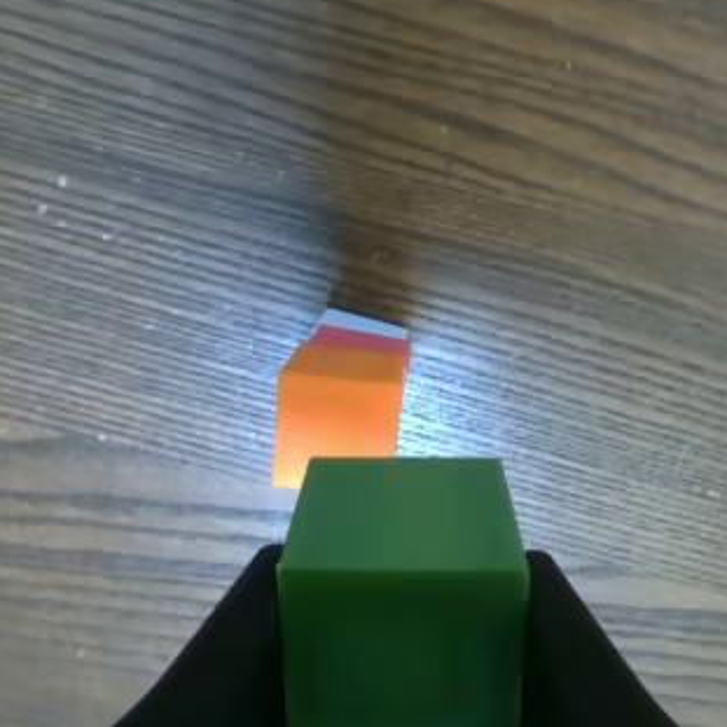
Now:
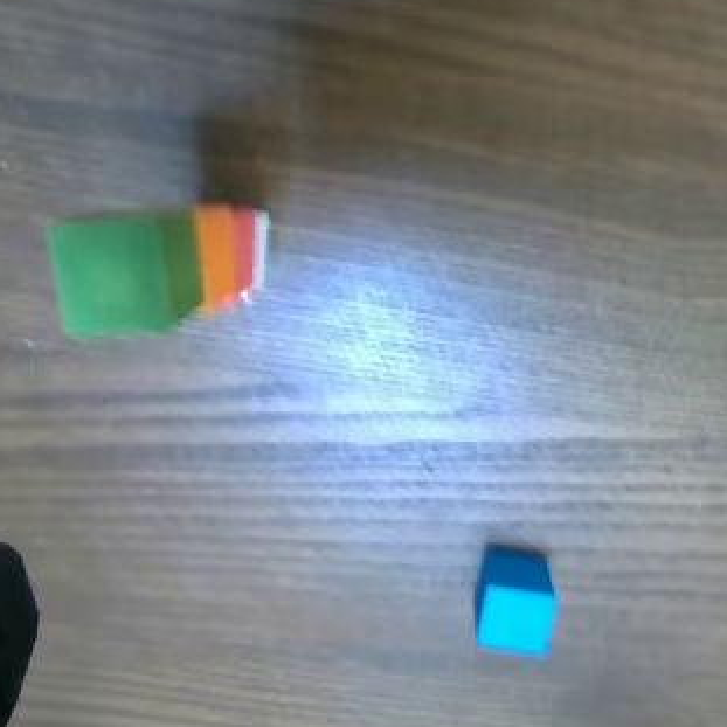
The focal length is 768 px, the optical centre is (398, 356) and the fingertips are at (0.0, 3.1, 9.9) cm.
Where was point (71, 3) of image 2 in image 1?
[215, 65]
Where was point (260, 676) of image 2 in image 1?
out of view
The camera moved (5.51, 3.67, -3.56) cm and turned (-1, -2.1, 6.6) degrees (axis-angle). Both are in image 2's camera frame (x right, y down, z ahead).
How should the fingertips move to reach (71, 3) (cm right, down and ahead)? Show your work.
In image 1: (215, 65)
Lens distortion: small
Corrected for the turn = (215, 65) rotated by (1, 2.1, -6.6) degrees = (211, 74)
Shift in x = 211 - 71 = 140 px
Pixels from centre = 211 - 398 = -187 px
Depth = (focal length * move right - pixels from centre * move ahead) / shift = (768 * 5.51 - (-187) * (-3.56)) / 140 = (4231.68 - 665.72) / 140 = 3565.96 / 140 = 25.5 cm
Right of the camera: about -10.9 cm
Down from the camera: about -11.8 cm
From the fingertips = (right, down, depth) - fingertips = (-10.9, -11.8, 25.5) - (0.0, 3.1, 9.9) = (-10.9, -14.9, 15.6) cm
Would the fingertips close on that exact spot? no
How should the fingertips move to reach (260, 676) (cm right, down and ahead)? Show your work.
In image 1: out of view, so can't triangulate
Depth: about 32.3 cm
Right of the camera = (x - centre x) * depth / focal length = (260 - 398) * 32.3 / 768 = -5.8 cm
Down from the camera = (y - centre y) * depth / focal length = (676 - 356) * 32.3 / 768 = 13.5 cm
From the fingertips = (right, down, depth) - fingertips = (-5.8, 13.5, 32.3) - (0.0, 3.1, 9.9) = (-5.8, 10.4, 22.4) cm
Would the fingertips close on that exact spot? no
